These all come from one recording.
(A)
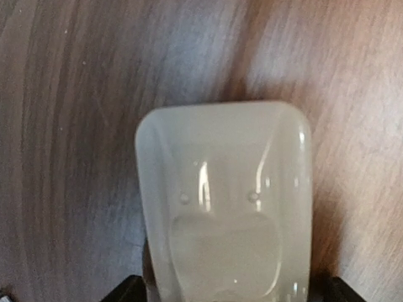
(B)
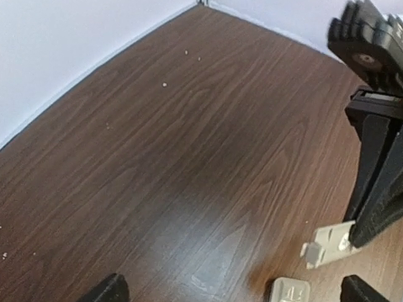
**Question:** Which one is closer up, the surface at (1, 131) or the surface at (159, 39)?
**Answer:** surface at (1, 131)

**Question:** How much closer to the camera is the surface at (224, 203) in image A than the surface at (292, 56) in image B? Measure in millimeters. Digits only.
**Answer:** 533

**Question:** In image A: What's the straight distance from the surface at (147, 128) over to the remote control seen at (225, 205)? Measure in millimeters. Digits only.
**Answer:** 28

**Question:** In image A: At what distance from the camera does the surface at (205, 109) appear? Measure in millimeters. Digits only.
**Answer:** 70

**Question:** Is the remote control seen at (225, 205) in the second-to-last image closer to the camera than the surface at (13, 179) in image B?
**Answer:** yep

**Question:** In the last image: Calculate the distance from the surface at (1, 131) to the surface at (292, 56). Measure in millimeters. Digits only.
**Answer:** 639

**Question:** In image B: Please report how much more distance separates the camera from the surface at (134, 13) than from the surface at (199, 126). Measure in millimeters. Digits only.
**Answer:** 137

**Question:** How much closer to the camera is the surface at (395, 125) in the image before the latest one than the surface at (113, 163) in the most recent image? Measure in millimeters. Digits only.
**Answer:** 359

